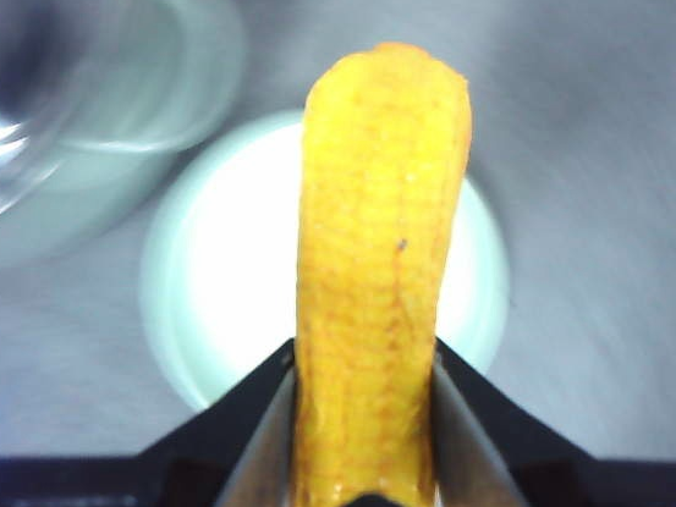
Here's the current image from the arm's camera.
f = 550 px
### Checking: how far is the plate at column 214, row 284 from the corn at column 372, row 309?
9.7 in

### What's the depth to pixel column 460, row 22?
13.2 in

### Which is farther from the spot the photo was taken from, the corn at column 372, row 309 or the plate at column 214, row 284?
the plate

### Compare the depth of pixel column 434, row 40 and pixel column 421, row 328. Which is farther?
pixel column 434, row 40

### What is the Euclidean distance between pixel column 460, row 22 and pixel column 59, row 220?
10.4 in

